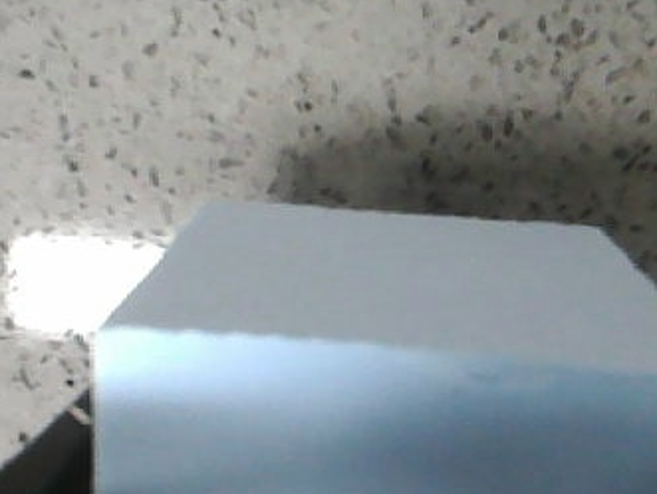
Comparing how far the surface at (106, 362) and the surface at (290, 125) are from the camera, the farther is the surface at (290, 125).
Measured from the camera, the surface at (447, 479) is 9.2 centimetres away.
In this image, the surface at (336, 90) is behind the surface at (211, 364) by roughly 7.1 centimetres.
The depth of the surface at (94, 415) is 9.3 centimetres.
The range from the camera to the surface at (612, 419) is 9.0 centimetres.
